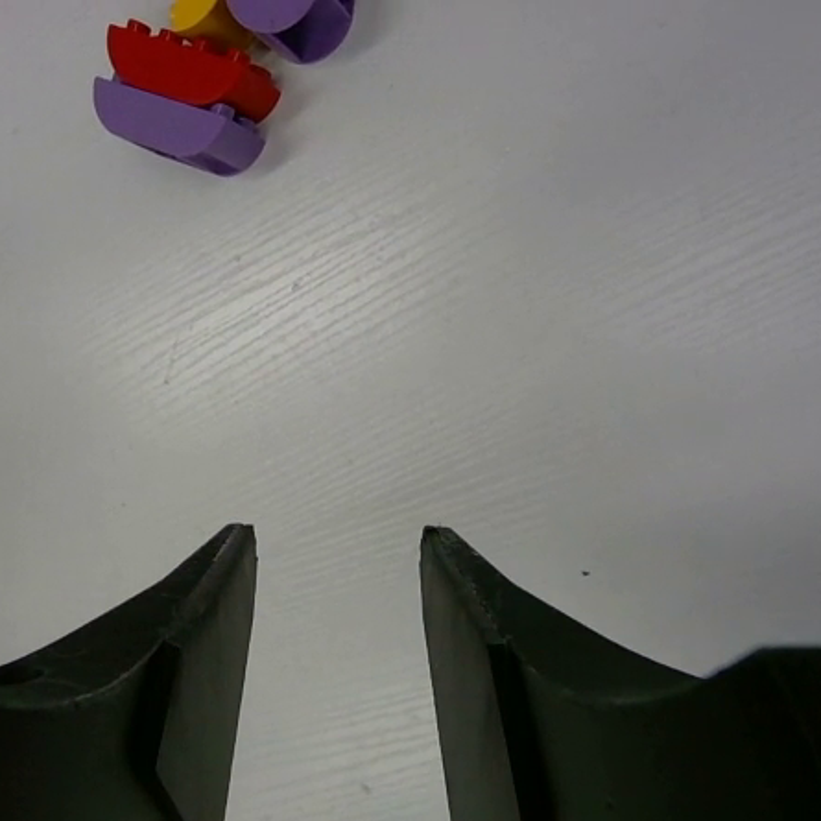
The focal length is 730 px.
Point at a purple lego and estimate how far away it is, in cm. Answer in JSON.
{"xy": [207, 139], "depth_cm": 26.7}
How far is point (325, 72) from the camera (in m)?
0.278
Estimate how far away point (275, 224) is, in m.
0.293
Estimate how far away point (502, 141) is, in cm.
25.6
